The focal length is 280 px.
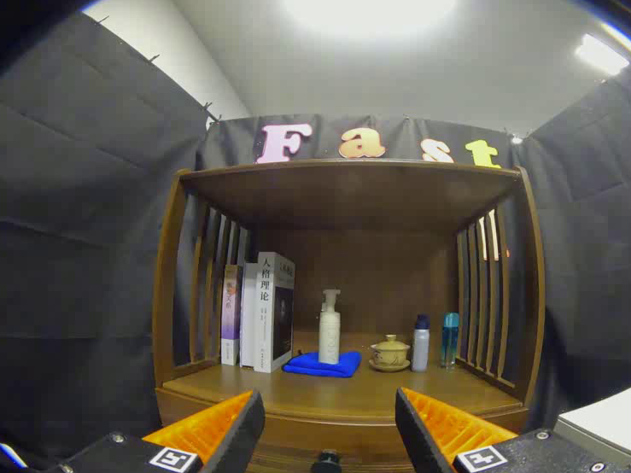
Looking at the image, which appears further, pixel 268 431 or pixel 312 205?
pixel 312 205

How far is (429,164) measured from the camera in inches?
13.84

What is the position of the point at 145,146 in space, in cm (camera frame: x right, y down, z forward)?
(-74.1, -48.4, 100.9)

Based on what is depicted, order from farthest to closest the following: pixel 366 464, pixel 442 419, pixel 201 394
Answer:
pixel 201 394 → pixel 366 464 → pixel 442 419

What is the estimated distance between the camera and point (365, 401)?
324 millimetres

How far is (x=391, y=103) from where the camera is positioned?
243.7 centimetres

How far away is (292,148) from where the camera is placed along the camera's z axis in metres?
1.39

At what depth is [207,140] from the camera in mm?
1346

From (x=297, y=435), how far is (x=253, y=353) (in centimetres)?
25.2

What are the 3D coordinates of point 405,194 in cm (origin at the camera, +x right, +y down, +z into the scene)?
(14.7, -8.4, 44.6)

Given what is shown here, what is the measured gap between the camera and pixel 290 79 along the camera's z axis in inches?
92.63

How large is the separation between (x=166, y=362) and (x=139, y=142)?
108.5cm

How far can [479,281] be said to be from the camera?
18.58 inches

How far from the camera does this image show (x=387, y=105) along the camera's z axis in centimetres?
247.8

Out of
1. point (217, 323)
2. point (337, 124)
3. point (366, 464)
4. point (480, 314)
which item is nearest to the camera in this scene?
point (366, 464)

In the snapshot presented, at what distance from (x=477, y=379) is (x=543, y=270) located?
26.2cm

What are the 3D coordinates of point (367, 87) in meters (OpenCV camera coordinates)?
(0.467, -1.675, 2.310)

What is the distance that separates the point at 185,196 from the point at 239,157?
100.8 centimetres

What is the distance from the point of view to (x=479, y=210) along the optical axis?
47.0 cm

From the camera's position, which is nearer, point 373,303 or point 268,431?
point 268,431

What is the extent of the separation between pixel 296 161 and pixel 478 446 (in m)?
0.40

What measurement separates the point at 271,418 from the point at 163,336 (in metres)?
0.21

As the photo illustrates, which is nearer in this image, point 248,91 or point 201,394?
point 201,394
